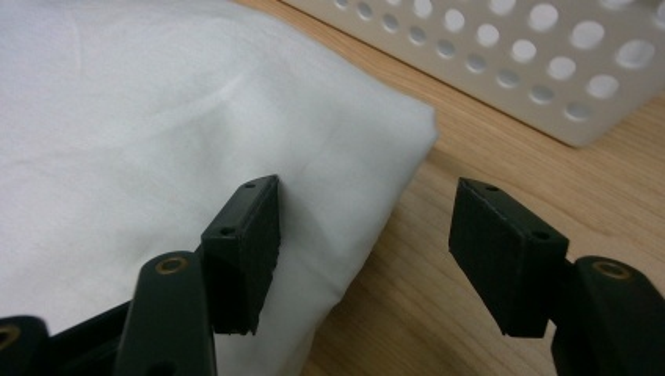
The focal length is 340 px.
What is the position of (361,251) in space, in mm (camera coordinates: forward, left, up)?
(103, -9, -19)

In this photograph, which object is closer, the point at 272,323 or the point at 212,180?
the point at 272,323

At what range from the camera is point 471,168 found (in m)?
0.151

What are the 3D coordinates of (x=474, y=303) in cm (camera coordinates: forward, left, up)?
(12.7, -5.3, -4.3)

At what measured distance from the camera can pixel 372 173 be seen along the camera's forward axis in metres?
0.108

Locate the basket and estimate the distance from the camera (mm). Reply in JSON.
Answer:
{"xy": [549, 71], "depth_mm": 129}

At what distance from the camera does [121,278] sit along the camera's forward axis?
0.359 ft

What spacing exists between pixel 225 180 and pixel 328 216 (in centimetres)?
4.4

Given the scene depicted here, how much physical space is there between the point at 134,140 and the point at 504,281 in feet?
0.460

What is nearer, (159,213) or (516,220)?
(516,220)

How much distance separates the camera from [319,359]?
0.402ft

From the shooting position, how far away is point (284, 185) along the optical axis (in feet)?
0.358

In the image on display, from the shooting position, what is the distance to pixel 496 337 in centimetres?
12.2

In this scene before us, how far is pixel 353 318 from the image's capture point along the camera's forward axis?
0.128 metres

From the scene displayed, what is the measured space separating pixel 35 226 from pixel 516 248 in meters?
0.168

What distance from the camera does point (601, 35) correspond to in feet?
0.356

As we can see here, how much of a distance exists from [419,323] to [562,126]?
4.06 inches

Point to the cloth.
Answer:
(157, 118)

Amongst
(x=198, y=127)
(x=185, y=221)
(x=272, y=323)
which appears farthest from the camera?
(x=198, y=127)
